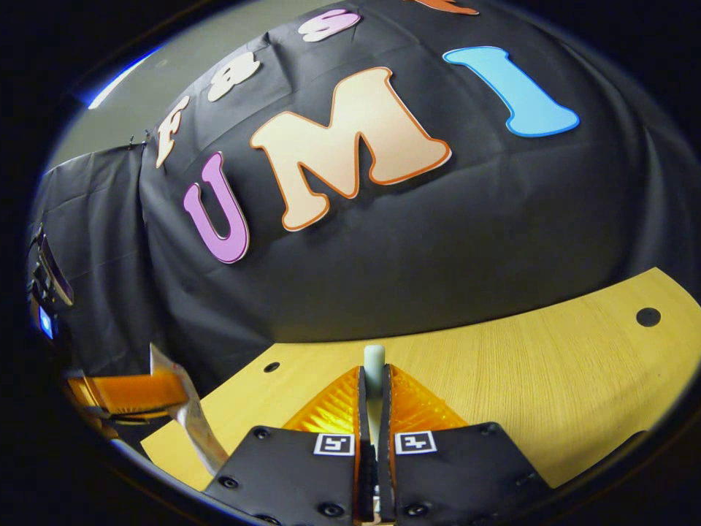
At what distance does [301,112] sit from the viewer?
1.392 ft

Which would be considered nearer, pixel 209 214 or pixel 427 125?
pixel 427 125

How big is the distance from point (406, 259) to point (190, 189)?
62.8 centimetres

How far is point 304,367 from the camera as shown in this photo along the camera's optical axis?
49.6cm

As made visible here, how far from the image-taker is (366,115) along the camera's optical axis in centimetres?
38.4

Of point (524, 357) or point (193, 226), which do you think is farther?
point (193, 226)

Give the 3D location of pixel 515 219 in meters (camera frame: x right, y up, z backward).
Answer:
(0.273, 0.086, -0.317)

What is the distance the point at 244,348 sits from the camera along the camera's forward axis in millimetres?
712

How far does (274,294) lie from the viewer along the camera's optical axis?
59.9 centimetres

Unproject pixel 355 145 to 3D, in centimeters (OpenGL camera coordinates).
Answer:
(0.5, 26.4, -41.0)

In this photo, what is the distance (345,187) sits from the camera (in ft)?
1.456

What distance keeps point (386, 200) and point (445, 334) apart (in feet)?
0.999

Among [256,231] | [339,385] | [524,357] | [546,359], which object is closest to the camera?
[339,385]

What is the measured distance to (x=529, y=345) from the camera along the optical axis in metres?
0.241

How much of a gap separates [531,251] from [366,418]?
39.8 cm

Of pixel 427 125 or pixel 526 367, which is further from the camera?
pixel 427 125

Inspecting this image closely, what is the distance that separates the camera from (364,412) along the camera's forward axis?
0.271 feet

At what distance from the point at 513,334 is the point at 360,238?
1.130 feet

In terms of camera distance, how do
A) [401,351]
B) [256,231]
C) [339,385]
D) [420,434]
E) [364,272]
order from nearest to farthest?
[420,434] < [339,385] < [401,351] < [364,272] < [256,231]

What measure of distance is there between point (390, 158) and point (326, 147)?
0.139m

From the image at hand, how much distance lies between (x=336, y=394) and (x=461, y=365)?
27.0 centimetres

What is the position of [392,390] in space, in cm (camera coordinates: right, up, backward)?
(2.0, -7.4, -10.3)

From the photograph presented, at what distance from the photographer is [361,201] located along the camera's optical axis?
0.441m
